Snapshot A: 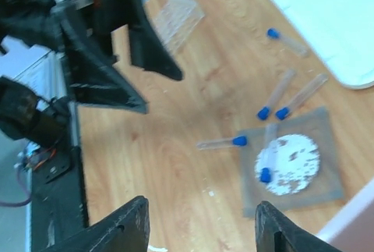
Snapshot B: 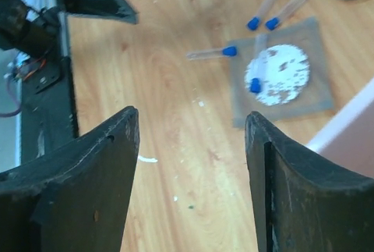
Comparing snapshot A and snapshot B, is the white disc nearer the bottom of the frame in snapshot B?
no
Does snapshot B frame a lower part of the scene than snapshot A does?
yes
